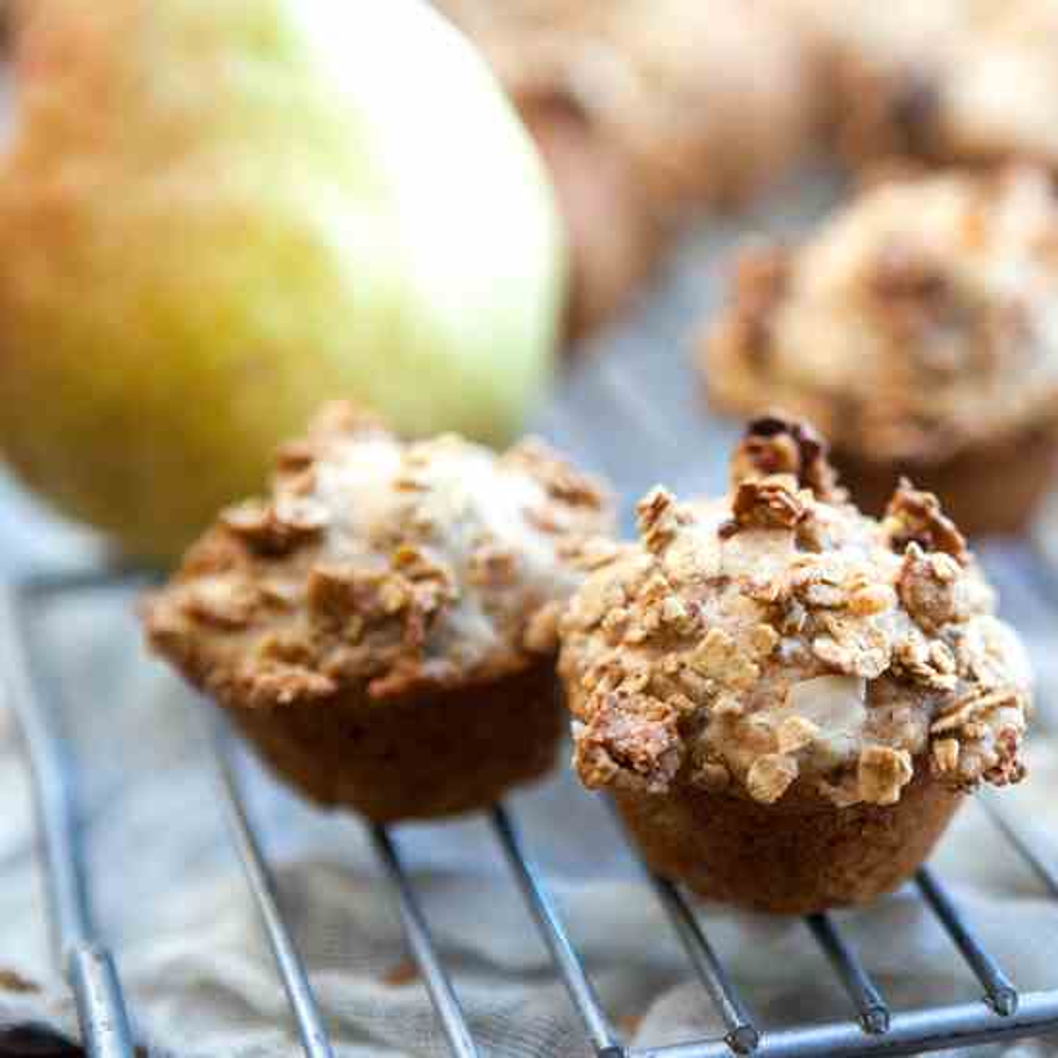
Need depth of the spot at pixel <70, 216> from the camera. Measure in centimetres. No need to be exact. Approximately 35 cm
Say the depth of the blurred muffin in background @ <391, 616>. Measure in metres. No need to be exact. Approximately 0.29 m
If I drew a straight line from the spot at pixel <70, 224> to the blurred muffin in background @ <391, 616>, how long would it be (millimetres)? Approximately 93 mm
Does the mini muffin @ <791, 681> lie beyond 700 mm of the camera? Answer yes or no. No
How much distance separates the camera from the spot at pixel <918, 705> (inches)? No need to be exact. Approximately 10 in
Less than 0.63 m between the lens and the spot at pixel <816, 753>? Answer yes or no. Yes
